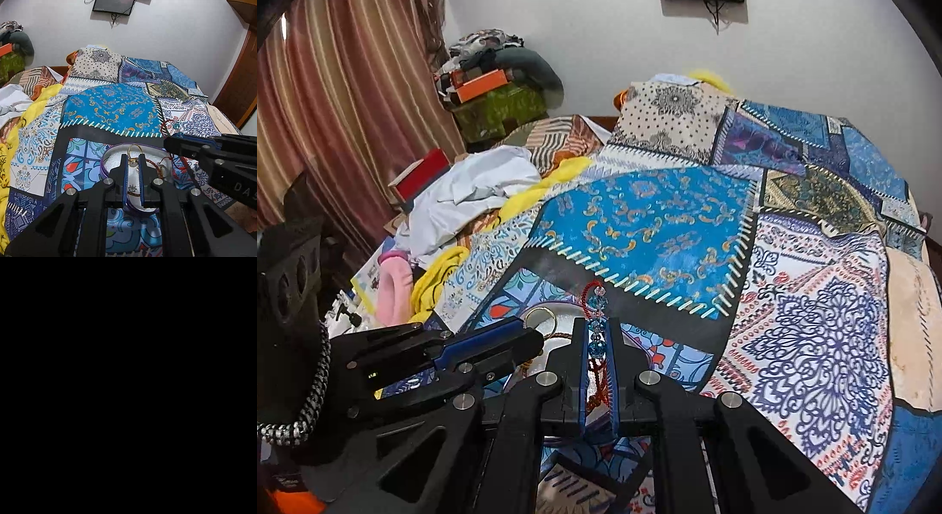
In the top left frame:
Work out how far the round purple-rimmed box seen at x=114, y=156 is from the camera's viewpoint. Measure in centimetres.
The depth is 16.4 centimetres.
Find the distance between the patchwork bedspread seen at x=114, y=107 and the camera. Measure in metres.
I'd say 0.268 metres.
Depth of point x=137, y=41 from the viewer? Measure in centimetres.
Depth: 112.8 centimetres.
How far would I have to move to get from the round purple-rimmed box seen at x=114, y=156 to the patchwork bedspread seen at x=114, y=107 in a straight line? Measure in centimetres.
~13.6 centimetres
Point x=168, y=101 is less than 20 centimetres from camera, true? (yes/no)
no
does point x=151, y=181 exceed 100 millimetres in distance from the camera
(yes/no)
no
